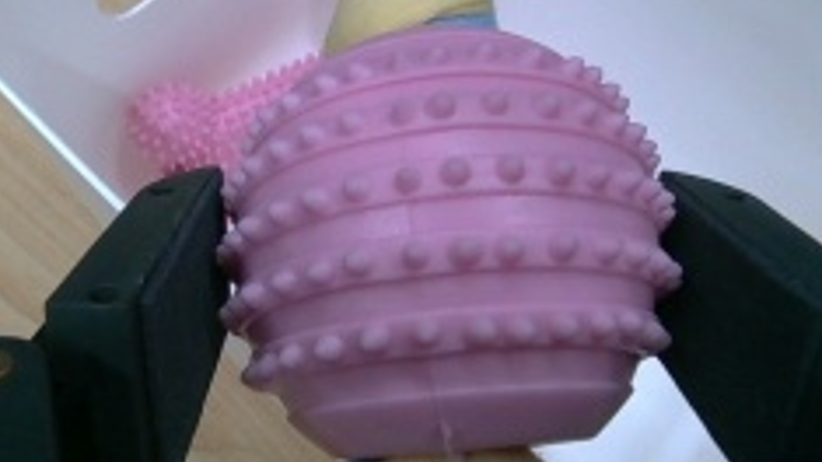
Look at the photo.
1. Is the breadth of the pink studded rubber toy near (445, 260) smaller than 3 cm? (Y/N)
N
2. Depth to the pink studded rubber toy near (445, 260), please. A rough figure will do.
Close to 7 cm.
